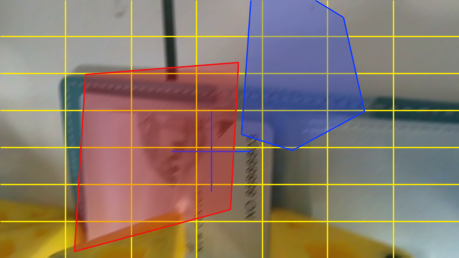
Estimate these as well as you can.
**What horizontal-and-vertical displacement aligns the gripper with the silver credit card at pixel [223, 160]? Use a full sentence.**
Before approaching the silver credit card at pixel [223, 160], the arm must first move 0 cm to the right and 2 cm up.

